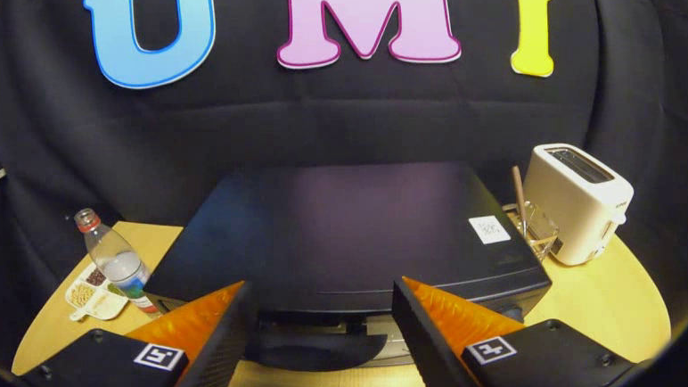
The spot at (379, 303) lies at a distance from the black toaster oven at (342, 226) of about 102 millimeters.
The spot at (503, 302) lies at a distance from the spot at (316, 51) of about 495 millimeters.
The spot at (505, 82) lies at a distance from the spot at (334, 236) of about 541 millimeters.
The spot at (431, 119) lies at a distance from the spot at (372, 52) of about 196 millimeters.
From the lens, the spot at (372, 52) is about 453 millimeters away.
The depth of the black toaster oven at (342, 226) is 272 millimeters.
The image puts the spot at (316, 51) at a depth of 443 millimeters.
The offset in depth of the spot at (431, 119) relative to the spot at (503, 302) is 362 millimeters.
